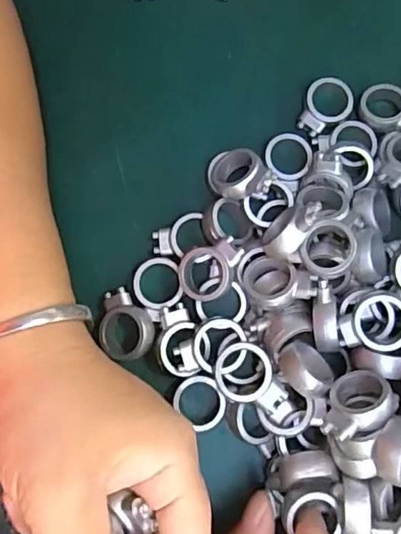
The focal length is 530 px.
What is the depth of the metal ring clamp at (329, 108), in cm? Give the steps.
Endpoints: (318, 78), (318, 136)
Real size ≈ 3.1 cm
Apparent size = 136 - 78 = 58 px
Depth = focal length × real size / apparent size = 530 × 3.1 / 58 = 28.3 cm
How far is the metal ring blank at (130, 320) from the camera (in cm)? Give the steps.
Endpoints: (123, 287), (123, 363)
Real size ≈ 3.7 cm
Apparent size = 363 - 287 = 76 px
Depth = focal length × real size / apparent size = 530 × 3.7 / 76 = 25.8 cm
